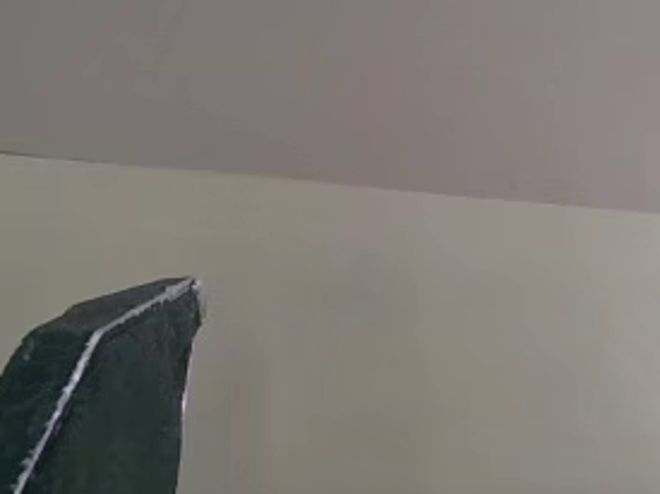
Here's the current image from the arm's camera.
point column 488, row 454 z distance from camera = 0.141 m
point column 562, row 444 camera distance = 0.145 m
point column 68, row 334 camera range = 0.079 m
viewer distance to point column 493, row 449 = 0.141 m
